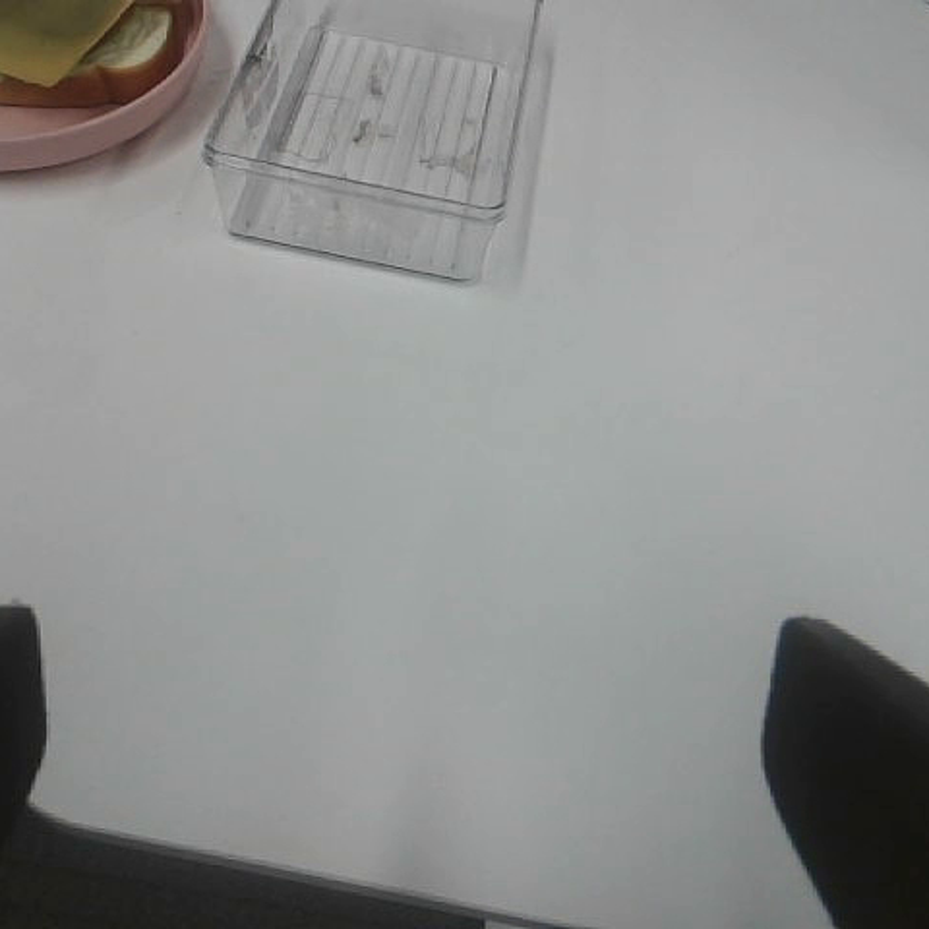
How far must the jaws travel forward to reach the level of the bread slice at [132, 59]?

0.409 m

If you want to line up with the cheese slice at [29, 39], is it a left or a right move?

left

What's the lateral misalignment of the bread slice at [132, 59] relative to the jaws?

0.129 m left

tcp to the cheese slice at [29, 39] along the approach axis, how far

0.403 m

